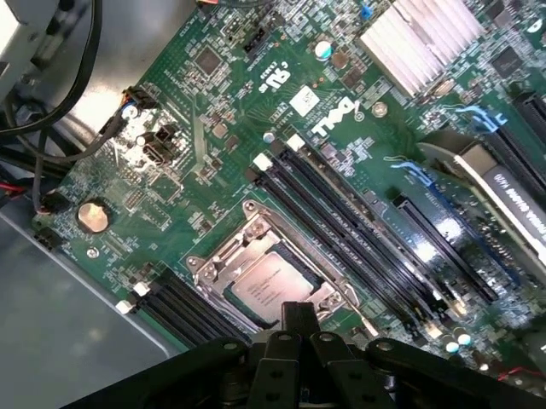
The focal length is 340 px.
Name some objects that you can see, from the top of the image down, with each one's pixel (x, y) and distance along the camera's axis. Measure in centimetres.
- silver heatsink: [415, 42], 16.6 cm
- black cable: [87, 65], 15.5 cm
- black memory slot: [531, 107], 16.9 cm
- black memory slot: [503, 144], 17.7 cm
- green motherboard: [270, 154], 18.8 cm
- black memory slot: [305, 170], 19.5 cm
- black memory slot: [262, 180], 18.9 cm
- black cable: [36, 190], 18.8 cm
- black memory slot: [414, 216], 19.4 cm
- black memory slot: [347, 235], 20.5 cm
- black memory slot: [171, 302], 23.2 cm

